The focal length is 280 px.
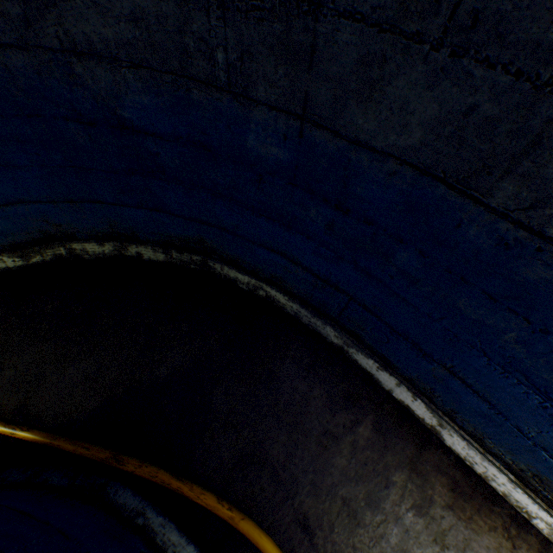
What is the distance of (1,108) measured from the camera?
153 cm

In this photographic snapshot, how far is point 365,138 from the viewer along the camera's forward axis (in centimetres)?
106

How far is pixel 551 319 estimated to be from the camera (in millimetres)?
1037

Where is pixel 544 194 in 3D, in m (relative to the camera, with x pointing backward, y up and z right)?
(-0.83, 0.24, 0.80)

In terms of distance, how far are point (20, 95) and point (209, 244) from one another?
136 cm

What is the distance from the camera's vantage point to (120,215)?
7.34 ft

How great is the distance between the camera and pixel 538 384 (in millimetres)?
1238

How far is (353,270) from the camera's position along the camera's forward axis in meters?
1.64

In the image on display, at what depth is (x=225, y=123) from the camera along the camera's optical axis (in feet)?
4.43

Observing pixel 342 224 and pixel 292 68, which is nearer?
pixel 292 68

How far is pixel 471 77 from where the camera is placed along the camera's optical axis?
2.53ft

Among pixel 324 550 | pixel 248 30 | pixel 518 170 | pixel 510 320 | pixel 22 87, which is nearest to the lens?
pixel 518 170

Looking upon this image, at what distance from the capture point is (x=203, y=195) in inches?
73.0

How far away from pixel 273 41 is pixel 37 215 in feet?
7.40

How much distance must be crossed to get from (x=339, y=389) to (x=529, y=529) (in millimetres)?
1401

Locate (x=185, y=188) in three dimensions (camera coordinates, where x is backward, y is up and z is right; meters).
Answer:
(-1.85, 0.59, -0.61)

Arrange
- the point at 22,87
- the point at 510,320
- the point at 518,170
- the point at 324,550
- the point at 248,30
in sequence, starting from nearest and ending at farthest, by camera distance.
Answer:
the point at 518,170, the point at 248,30, the point at 510,320, the point at 22,87, the point at 324,550

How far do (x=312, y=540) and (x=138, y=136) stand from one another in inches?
103

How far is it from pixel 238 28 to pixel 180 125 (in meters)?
0.60

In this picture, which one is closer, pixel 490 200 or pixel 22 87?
pixel 490 200

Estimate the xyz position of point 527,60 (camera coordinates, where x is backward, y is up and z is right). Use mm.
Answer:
(-688, 537, 625)

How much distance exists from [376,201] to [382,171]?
0.15m

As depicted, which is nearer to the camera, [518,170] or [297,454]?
[518,170]
